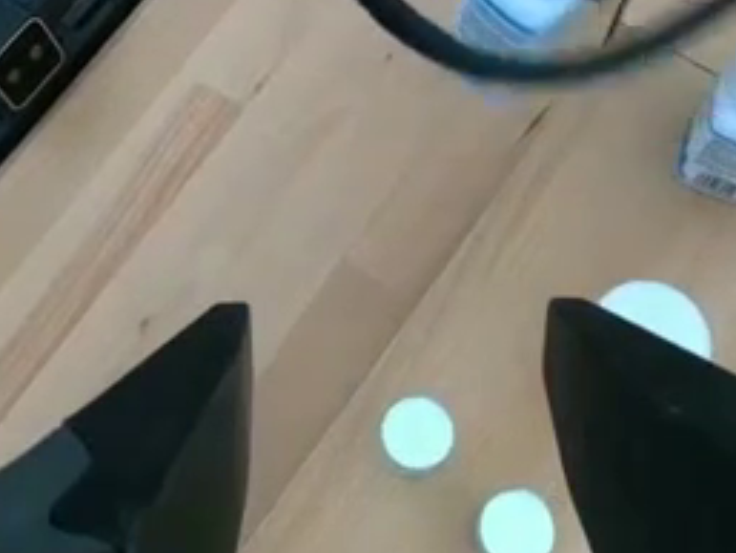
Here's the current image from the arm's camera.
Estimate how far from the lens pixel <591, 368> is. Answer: 0.098 m.
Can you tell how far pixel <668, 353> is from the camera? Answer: 0.092 m.
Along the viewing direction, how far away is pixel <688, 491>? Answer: 0.080 m.
